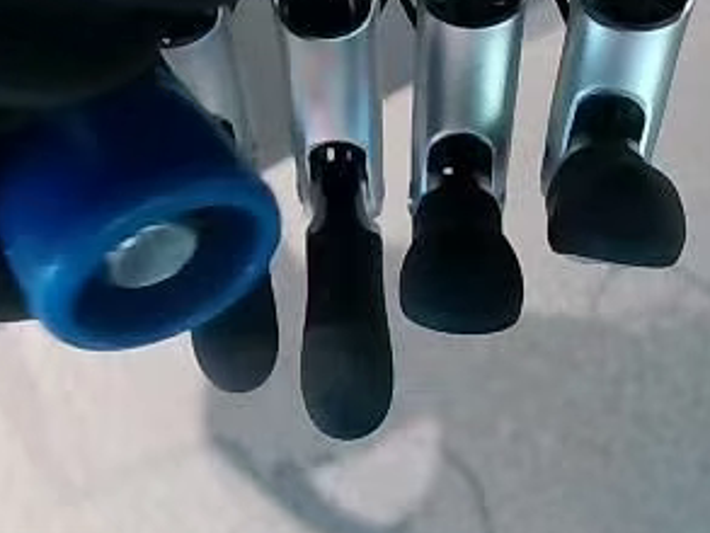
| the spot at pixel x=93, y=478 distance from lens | 41.9 centimetres. |
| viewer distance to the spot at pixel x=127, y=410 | 43.5 centimetres. |
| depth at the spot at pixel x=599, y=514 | 40.2 centimetres. |
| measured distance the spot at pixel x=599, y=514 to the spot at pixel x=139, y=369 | 27.3 centimetres. |
